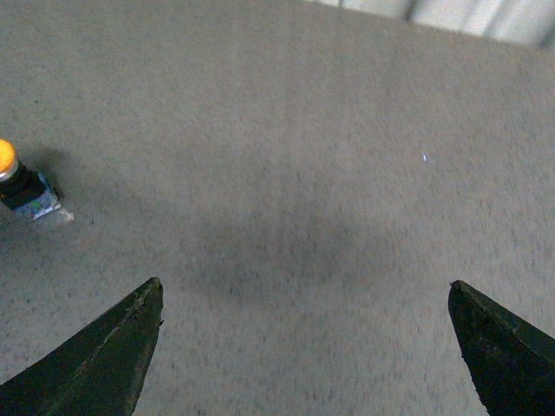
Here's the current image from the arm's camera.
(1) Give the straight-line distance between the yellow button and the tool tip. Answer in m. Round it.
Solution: approximately 0.28m
